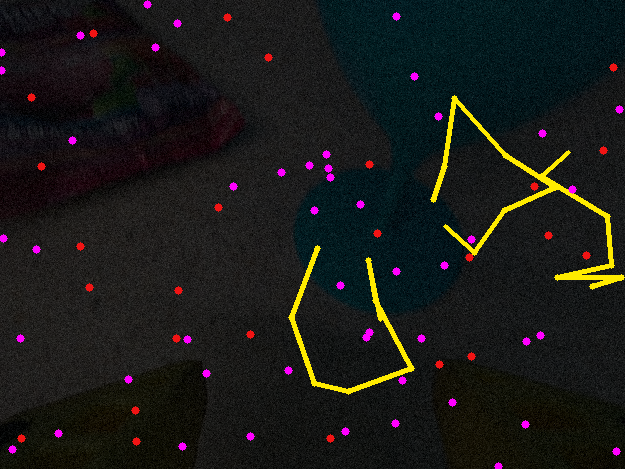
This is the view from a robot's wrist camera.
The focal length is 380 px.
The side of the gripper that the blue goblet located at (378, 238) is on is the right.
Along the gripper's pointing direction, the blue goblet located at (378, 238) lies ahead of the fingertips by 7.9 centimeters.
